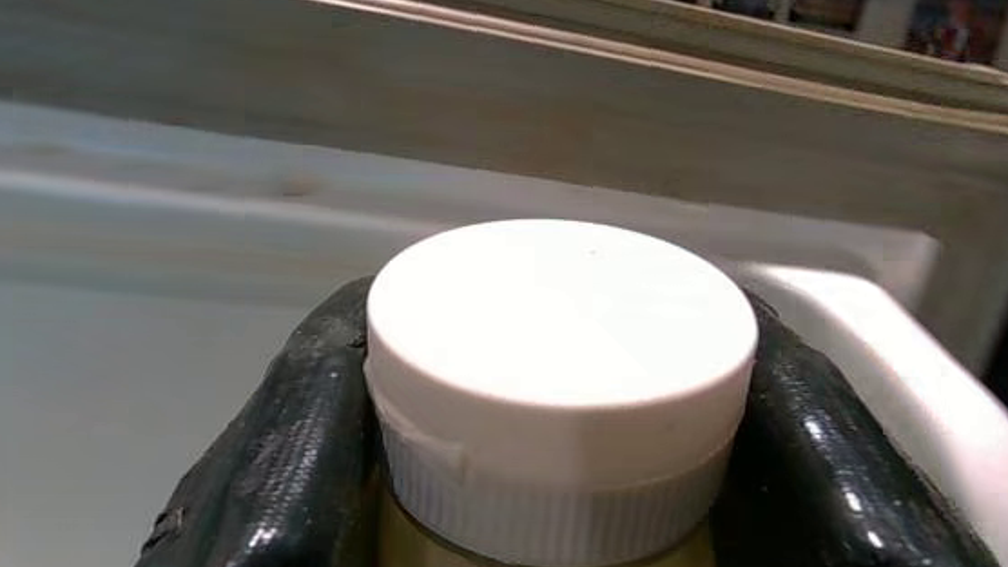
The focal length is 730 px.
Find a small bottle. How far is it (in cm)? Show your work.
Position in the image: (559, 363)
Endpoints: (388, 472), (722, 472)
Span in pixels = 722 − 388 = 334 px
Real span ≈ 3.1 cm
Depth = focal length × real span ÷ span in pixels = 730 × 3.1 ÷ 334 = 6.8 cm
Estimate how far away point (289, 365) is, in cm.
7.1
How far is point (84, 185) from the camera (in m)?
0.130
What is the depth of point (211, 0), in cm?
12.4
